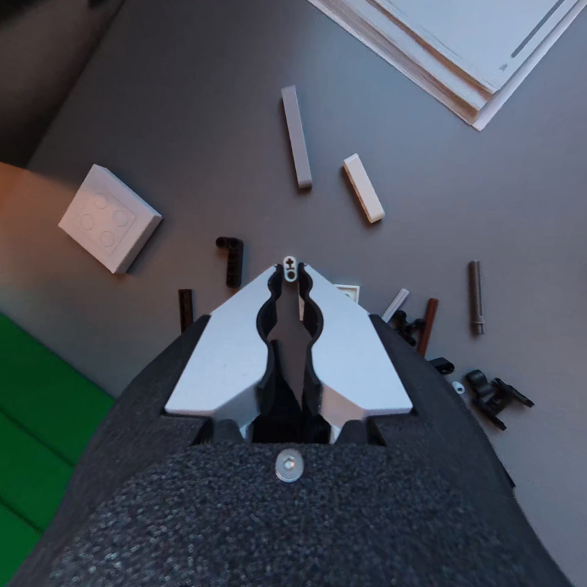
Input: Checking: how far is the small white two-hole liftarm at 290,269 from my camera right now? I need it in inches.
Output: I'd estimate 5.9 inches.
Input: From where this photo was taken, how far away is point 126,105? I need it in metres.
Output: It's 0.155 metres away.
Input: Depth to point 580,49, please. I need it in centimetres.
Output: Its depth is about 12.5 centimetres.
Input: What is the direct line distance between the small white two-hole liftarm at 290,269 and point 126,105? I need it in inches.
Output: About 5.8 inches apart.
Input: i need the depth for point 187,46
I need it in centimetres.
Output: 14.7 centimetres.
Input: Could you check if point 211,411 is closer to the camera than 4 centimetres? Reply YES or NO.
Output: NO
